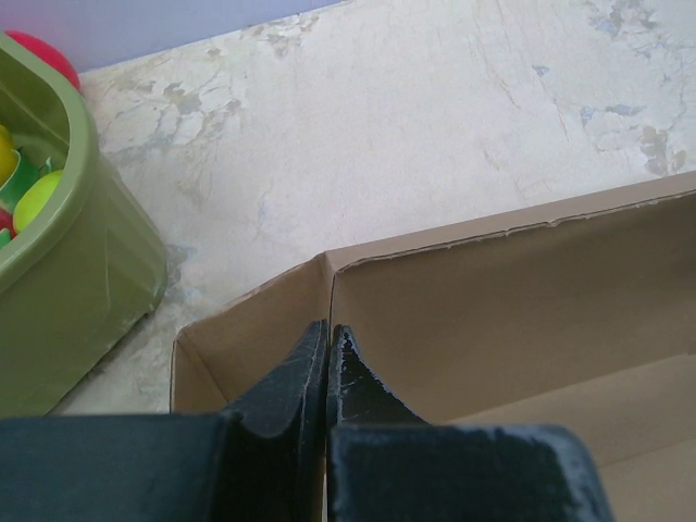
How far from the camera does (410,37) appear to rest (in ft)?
1.533

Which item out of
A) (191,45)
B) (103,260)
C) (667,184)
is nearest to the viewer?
(667,184)

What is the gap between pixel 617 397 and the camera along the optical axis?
1.026 ft

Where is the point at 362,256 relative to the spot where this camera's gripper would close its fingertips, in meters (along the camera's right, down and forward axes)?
(0.012, -0.028, 0.037)

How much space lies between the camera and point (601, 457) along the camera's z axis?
29.8cm

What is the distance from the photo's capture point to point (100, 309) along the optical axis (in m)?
0.266

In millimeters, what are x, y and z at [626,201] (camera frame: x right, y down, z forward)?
(138, -32, 214)

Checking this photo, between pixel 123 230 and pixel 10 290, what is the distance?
0.248 ft

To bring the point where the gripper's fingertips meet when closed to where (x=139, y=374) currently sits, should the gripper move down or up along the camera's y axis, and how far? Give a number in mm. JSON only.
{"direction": "down", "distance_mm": 61}

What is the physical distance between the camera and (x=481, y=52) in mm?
459

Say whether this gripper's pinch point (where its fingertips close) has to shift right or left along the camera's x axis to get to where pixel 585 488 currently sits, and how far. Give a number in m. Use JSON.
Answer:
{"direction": "right", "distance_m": 0.025}

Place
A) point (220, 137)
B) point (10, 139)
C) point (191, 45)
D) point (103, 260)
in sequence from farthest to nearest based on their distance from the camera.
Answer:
point (191, 45), point (220, 137), point (10, 139), point (103, 260)

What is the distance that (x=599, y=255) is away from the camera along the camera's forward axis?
23.4 cm

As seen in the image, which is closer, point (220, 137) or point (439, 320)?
point (439, 320)

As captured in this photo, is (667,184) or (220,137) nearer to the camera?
(667,184)

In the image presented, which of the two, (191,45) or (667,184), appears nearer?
(667,184)

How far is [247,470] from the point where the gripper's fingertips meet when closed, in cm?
10.5

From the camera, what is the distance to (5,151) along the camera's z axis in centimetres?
32.9

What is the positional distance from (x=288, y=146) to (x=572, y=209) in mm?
277

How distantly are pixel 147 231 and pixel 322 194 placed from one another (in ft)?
0.501

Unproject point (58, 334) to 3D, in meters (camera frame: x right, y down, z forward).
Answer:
(-0.174, 0.041, 0.245)

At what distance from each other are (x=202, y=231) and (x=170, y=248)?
31 millimetres

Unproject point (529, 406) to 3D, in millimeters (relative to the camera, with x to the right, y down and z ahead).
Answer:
(129, 105, 311)

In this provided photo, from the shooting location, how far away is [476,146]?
411 mm

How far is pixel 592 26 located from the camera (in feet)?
1.565

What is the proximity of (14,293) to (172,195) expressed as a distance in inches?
8.08

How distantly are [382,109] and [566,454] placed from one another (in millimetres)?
431
